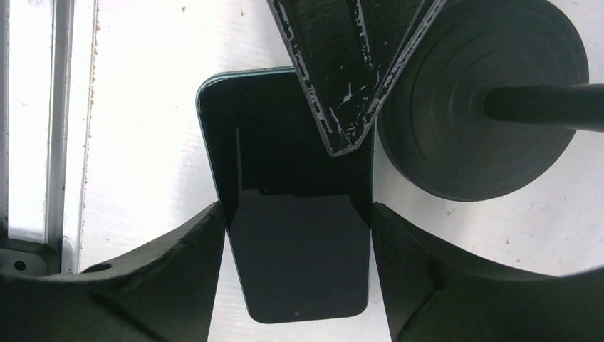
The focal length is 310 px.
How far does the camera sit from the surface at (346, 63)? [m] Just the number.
0.102
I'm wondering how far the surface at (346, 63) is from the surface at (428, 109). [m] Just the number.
0.077
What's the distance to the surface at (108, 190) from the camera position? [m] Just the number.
0.175
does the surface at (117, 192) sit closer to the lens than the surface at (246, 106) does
No
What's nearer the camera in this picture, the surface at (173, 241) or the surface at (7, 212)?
surface at (173, 241)
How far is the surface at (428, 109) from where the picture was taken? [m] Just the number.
0.160
